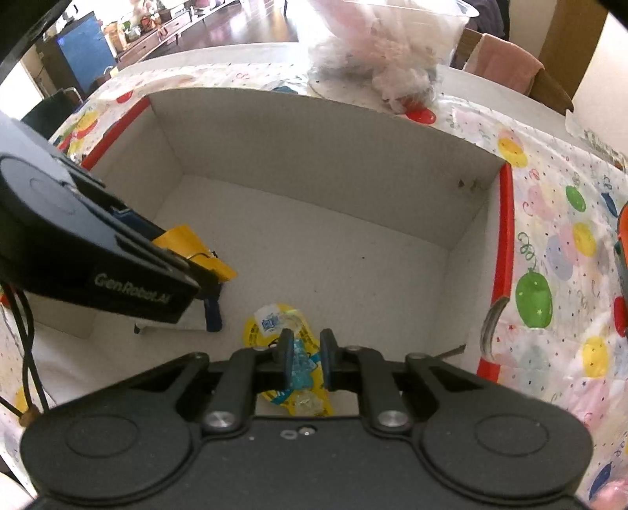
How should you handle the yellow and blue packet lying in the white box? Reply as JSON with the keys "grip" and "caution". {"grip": "pinch the packet gently from its sides", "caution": "avoid squeezing hard, as the wrapper could crumple or tear"}
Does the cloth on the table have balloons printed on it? Yes, it does.
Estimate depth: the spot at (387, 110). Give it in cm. 30.6 cm
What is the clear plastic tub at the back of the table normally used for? Holding or storing things.
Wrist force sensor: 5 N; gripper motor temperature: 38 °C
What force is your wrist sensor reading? 5 N
